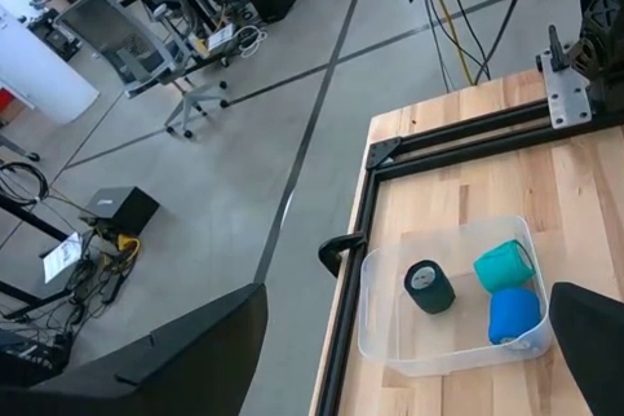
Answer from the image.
- As a diptych made by cutting this image in two, which panel shows the blue roll at x=514, y=302, right or left?
- right
- Which side of the image, right or left, is nearer to the blue roll at x=514, y=302?
- right
- If I widen the canvas only on the side opposite where the dark green roll at x=428, y=286 lies relative to the gripper, do I extend the right or left edge?
- left
